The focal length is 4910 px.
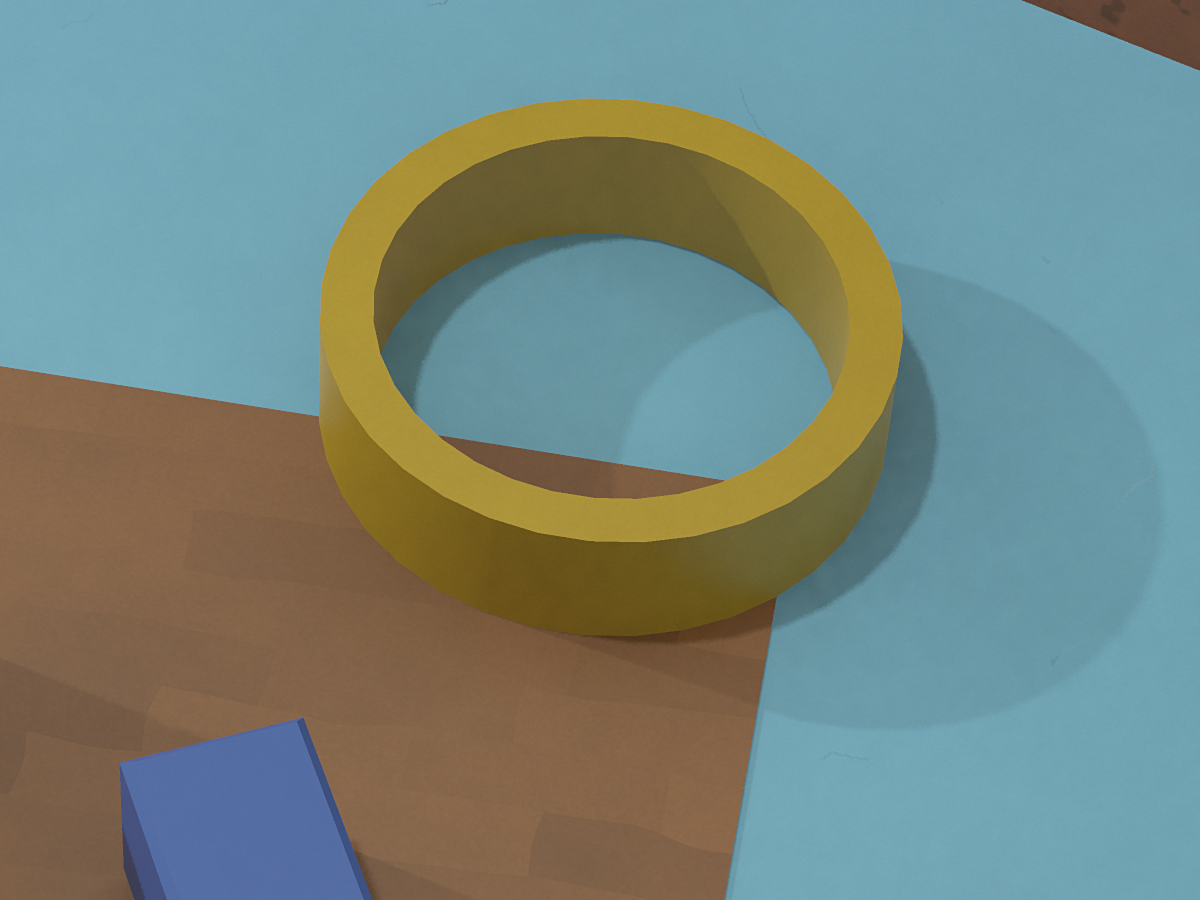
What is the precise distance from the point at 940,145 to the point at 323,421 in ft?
0.411

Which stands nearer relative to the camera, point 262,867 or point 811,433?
point 262,867

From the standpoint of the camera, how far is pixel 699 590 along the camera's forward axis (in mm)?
766

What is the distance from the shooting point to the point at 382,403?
768 millimetres

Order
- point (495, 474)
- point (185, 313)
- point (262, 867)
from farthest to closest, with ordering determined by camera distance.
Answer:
point (185, 313), point (495, 474), point (262, 867)

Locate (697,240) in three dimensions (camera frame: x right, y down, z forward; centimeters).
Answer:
(1.6, -3.5, 82.1)

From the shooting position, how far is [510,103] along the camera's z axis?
843mm

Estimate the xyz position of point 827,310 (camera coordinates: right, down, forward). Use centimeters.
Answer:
(3.7, -2.3, 80.0)

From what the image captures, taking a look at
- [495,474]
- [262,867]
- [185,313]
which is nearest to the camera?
[262,867]

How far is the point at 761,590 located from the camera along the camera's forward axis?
774 millimetres

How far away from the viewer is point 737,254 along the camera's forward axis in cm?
81.8

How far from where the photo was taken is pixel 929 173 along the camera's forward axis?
32.99 inches

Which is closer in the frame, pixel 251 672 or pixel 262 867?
pixel 262 867

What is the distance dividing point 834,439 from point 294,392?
0.304ft

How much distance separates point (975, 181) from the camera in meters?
0.837

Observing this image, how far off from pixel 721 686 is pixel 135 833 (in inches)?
4.00

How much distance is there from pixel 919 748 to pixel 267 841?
0.112m

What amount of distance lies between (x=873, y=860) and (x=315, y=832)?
92 millimetres

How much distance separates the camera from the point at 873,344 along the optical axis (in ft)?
2.561

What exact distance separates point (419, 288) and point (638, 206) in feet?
0.129

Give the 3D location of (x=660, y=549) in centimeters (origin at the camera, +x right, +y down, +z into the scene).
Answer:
(0.9, 1.5, 75.5)

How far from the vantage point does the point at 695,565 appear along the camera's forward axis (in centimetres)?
76.0
